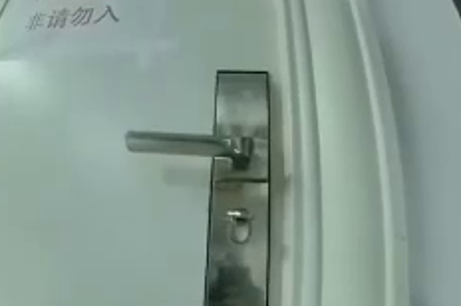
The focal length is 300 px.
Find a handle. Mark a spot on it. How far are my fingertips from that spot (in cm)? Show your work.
Where the fingertips would meet: pixel (181, 295), depth: about 10.7 cm
Handle: pixel (235, 148), depth: about 29.4 cm
Ahead = object depth - fingertip depth = 29.4 - 10.7 = 18.7 cm
Right of the fingertips: about 4.2 cm
Down from the fingertips: about -6.0 cm
Straight-line distance = sqrt(ahead^2 + right^2 + down^2) = sqrt(18.7^2 + 4.2^2 + (-6.0)^2) = 20.1 cm
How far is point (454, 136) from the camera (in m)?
0.30
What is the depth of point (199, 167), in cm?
35.7
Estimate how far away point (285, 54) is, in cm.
36.4
